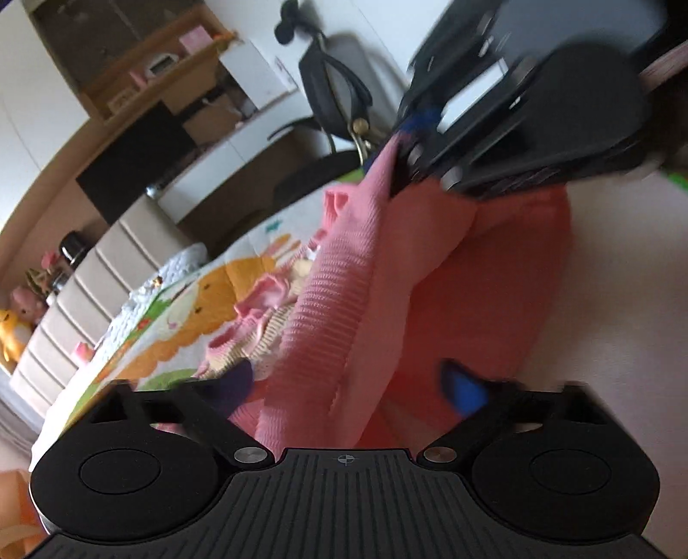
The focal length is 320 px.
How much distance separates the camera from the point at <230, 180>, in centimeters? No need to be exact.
Looks like 177 centimeters.
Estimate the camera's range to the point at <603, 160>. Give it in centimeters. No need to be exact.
6 centimeters, roughly.
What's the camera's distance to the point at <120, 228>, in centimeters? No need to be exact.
The camera is 122 centimeters from the point at <120, 228>.
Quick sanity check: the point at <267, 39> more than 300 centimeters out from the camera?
no
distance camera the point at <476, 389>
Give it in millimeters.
Somewhere near 103 millimeters.
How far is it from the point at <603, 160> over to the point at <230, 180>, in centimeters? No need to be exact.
It's about 195 centimeters.
